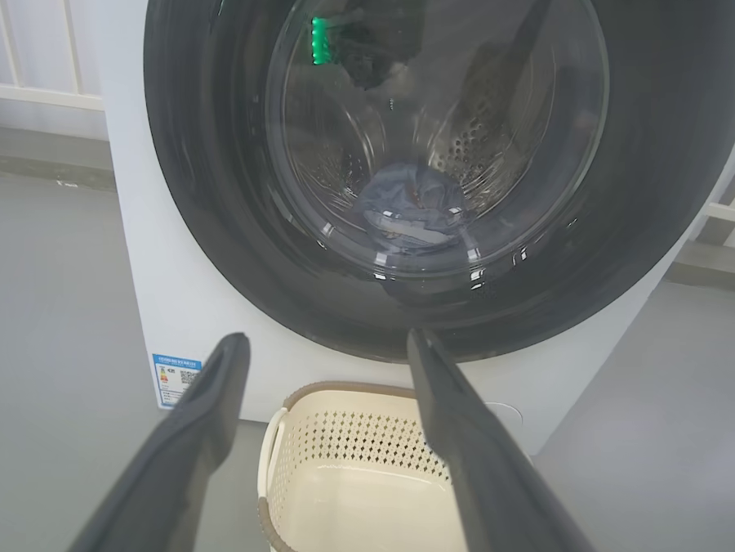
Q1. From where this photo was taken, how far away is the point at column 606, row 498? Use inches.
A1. 24.3 in.

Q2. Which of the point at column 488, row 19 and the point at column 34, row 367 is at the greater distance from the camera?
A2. The point at column 34, row 367 is further.

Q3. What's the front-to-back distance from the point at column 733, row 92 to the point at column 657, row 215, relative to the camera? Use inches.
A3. Looks like 2.1 in.

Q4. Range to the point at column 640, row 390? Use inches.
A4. Maybe 34.1 in.

